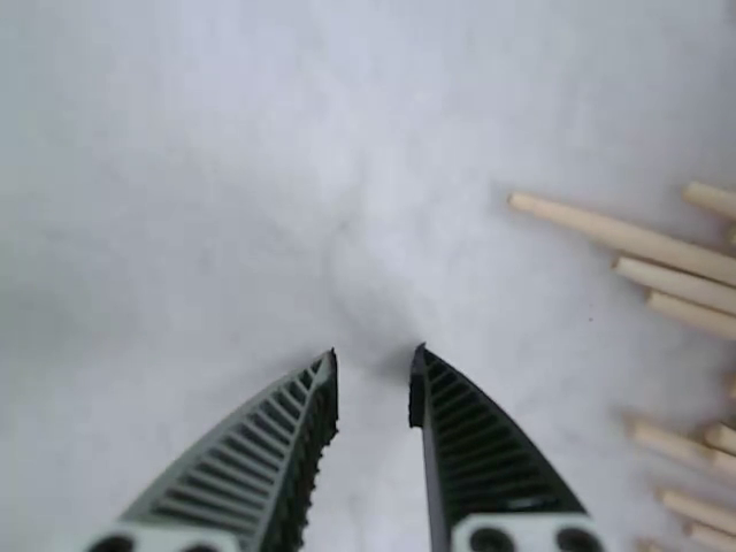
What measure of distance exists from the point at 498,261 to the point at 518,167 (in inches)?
0.82

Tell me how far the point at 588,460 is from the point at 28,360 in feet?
0.462

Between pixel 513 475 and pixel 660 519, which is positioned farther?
pixel 660 519

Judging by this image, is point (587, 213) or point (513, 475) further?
point (587, 213)

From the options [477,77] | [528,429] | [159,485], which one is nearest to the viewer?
[159,485]

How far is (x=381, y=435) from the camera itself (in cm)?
13.0

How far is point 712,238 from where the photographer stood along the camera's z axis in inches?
4.42

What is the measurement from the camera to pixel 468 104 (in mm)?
107

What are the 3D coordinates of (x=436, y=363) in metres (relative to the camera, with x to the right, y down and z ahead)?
(0.015, 0.019, 0.116)

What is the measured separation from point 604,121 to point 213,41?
0.081 metres

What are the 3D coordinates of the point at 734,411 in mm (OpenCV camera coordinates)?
(87, 31, 124)

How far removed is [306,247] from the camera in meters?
0.117

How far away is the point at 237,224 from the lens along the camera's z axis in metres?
0.117

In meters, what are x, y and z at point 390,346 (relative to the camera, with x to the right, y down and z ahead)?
(0.005, 0.016, 0.123)

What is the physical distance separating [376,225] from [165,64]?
0.055 m

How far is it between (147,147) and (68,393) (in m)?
0.066

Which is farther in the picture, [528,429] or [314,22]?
[528,429]

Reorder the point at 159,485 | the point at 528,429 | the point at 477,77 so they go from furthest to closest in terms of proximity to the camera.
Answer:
the point at 528,429, the point at 477,77, the point at 159,485

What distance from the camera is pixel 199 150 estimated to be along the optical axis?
112 millimetres

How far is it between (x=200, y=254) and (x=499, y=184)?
0.225 ft

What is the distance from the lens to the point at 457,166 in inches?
4.35

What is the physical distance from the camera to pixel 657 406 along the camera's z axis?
124mm

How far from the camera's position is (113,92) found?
0.360ft
